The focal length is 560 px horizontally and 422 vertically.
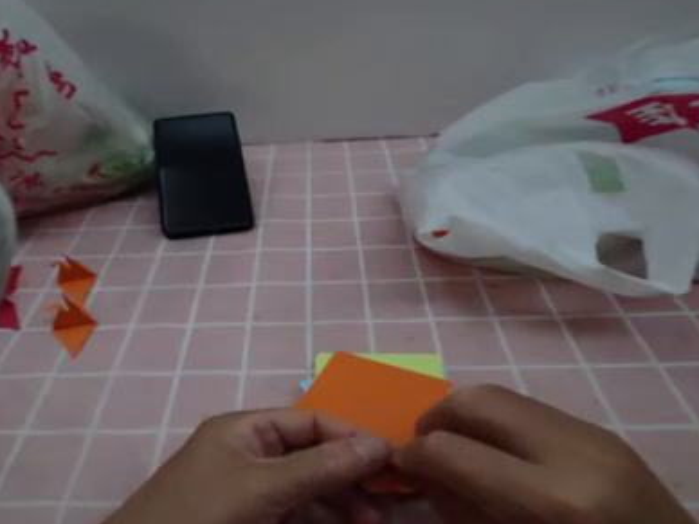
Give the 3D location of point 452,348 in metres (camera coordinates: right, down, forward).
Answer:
(0.061, 0.070, 0.351)

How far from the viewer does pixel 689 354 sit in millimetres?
350

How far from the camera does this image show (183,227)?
1.484 feet

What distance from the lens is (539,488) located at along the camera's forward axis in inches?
6.98

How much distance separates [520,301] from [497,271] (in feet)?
0.120

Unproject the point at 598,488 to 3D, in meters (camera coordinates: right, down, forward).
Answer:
(0.073, 0.090, 0.178)

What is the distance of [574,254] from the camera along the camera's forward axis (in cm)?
31.7

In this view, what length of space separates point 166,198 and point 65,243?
10.1 centimetres

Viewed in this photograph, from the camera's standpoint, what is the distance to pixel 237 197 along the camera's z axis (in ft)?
1.539

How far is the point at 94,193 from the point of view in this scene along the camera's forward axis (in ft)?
1.557

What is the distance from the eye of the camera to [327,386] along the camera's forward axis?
313 millimetres

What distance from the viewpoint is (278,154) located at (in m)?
0.574

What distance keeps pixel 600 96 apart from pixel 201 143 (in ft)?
1.072

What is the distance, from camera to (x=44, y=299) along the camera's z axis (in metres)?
0.390

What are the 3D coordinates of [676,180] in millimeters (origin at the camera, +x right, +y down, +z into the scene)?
(180, -61, 337)

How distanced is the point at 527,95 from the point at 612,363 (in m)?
0.302
